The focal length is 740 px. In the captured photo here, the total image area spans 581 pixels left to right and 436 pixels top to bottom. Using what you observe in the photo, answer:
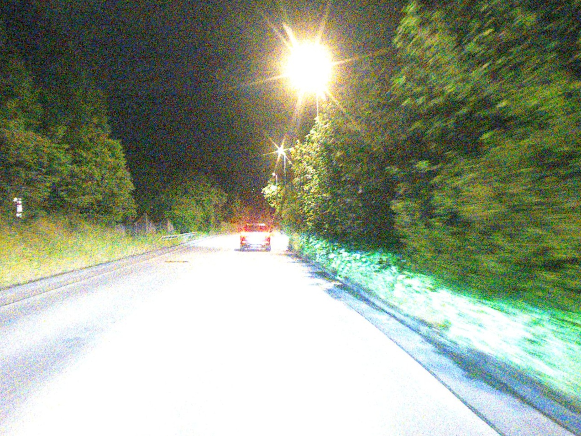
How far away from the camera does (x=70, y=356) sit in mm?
8826

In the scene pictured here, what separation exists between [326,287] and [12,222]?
9.37m

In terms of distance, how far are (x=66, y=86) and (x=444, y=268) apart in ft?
71.4

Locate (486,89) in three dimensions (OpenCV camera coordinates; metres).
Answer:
(2.57, -1.60, 9.73)

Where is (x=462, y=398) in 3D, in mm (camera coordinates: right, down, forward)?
(1570, 1574, 6776)

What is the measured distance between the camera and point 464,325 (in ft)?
25.7

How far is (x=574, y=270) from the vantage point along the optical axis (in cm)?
635

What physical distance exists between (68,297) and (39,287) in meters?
1.95

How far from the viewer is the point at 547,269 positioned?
21.3 ft

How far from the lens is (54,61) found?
27443 mm

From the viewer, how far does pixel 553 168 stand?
7.57 metres

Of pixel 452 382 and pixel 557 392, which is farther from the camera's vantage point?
pixel 452 382

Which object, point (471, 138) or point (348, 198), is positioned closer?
point (471, 138)

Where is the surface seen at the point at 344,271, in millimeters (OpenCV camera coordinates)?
(1391, 1325, 19093)

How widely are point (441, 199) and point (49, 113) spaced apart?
19545 mm

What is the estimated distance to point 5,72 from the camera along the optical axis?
23042 millimetres

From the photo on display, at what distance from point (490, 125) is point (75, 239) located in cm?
2113

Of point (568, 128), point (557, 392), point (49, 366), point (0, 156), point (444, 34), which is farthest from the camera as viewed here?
point (0, 156)

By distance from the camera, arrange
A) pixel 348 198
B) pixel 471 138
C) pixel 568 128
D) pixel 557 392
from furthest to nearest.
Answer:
pixel 348 198 > pixel 471 138 > pixel 568 128 > pixel 557 392

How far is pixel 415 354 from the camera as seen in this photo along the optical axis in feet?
29.5

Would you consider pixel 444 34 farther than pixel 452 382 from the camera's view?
Yes

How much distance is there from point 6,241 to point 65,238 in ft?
21.6

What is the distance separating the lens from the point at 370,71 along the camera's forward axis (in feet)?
58.8
